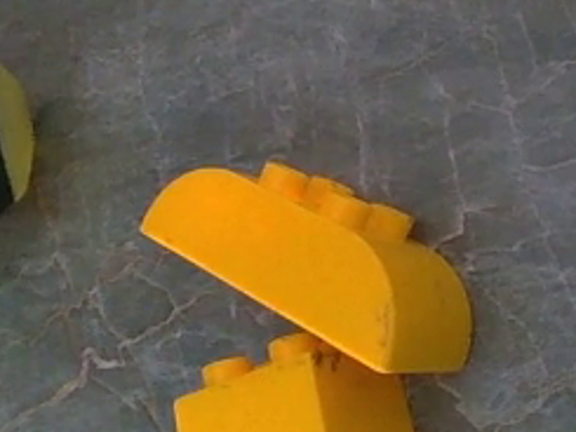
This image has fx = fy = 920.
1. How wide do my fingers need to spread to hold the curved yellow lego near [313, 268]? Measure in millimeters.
Just about 24 mm.
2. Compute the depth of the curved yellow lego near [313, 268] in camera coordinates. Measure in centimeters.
Looks like 16.3 cm.
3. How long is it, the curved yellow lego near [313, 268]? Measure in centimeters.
I'd guess 6.4 cm.
